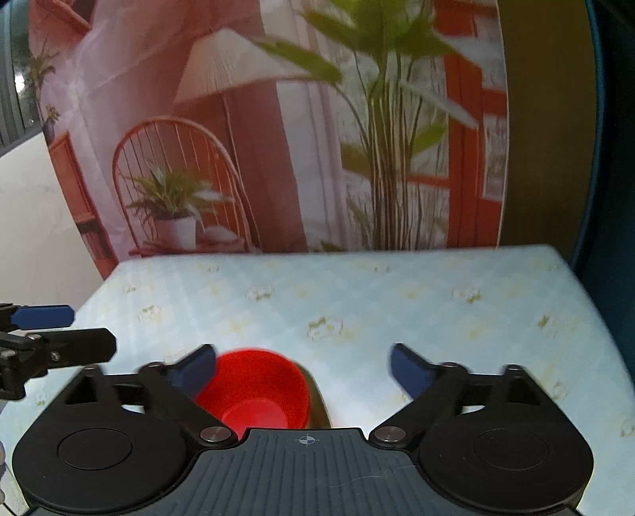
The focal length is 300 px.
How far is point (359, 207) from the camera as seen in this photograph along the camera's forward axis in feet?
1.757

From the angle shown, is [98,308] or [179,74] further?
[98,308]

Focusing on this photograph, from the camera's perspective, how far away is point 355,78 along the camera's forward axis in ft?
1.300

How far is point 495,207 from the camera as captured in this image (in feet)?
1.457

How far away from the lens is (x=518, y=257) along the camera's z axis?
1.374 feet

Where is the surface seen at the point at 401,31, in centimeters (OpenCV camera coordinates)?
(15.0, -38.0, 32.2)

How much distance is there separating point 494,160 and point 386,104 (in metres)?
0.207

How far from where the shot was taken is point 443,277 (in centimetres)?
41.8

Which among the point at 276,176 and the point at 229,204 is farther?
the point at 229,204

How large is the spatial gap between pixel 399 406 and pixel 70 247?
125.8 cm

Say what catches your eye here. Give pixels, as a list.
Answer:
- red bowls (258, 393)
- olive plate (318, 405)

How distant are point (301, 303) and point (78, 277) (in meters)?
1.089

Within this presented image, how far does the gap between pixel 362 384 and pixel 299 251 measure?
0.394 metres

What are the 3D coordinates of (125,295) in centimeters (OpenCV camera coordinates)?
(-37.1, 3.7, 53.3)

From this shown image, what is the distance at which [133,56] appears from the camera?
0.432 meters

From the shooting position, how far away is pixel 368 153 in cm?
47.0

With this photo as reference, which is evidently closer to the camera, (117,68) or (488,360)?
(488,360)

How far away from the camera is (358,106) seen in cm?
42.4
